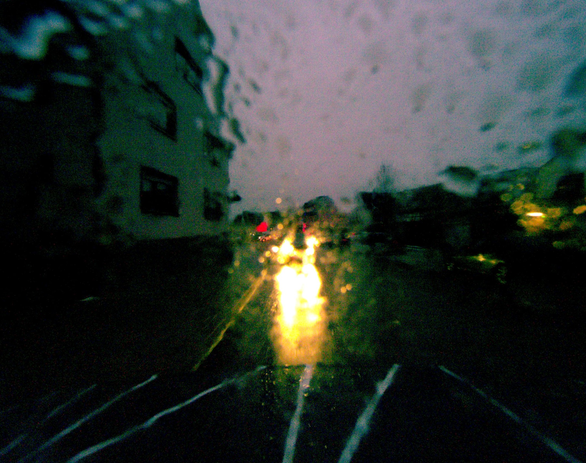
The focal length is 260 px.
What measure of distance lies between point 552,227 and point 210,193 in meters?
16.0

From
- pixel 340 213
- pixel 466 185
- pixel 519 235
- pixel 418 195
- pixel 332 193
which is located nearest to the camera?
pixel 519 235

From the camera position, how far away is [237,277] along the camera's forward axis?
395 inches

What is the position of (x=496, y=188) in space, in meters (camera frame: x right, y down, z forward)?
(27.93, -5.85, 33.65)

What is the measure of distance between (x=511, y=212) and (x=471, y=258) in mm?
5609

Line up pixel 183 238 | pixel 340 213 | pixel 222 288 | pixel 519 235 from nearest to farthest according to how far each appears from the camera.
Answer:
pixel 222 288, pixel 183 238, pixel 519 235, pixel 340 213

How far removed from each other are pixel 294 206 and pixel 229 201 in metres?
31.1

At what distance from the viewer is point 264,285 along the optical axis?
28.7 ft

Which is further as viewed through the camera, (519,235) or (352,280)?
(519,235)

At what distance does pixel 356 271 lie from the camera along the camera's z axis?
36.0 feet

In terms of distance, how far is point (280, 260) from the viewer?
17110mm

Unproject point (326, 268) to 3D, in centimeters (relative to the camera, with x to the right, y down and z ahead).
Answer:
(163, 179, 1241)

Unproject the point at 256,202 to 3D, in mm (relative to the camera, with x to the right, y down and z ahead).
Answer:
(-8298, -6511, 60266)

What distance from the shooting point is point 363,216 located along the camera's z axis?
72754 millimetres

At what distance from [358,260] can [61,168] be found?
1387 cm

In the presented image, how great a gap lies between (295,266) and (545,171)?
24.7m

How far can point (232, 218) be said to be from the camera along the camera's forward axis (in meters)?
14.2

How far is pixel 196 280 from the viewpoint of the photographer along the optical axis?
9.21 m

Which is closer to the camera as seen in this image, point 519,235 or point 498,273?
point 498,273

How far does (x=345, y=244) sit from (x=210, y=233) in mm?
17526

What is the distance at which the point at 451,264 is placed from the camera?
9573 mm

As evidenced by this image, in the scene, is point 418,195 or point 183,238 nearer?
point 183,238

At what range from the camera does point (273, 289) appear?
802 centimetres
